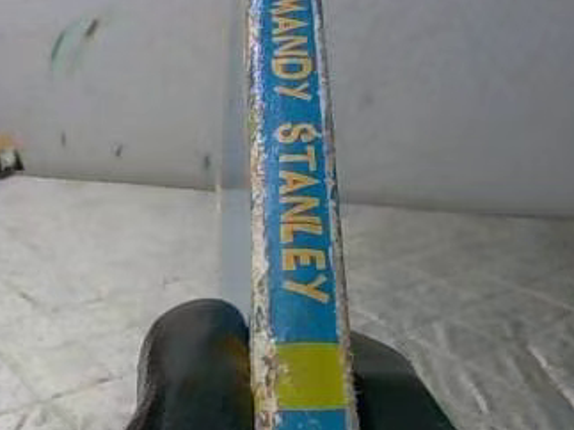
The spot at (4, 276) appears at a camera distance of 1026 millimetres.
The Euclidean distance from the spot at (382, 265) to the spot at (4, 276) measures 589 millimetres.
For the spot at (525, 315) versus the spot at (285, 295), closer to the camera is the spot at (285, 295).
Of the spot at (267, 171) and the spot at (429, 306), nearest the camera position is the spot at (267, 171).
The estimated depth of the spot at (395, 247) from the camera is 1255 millimetres.
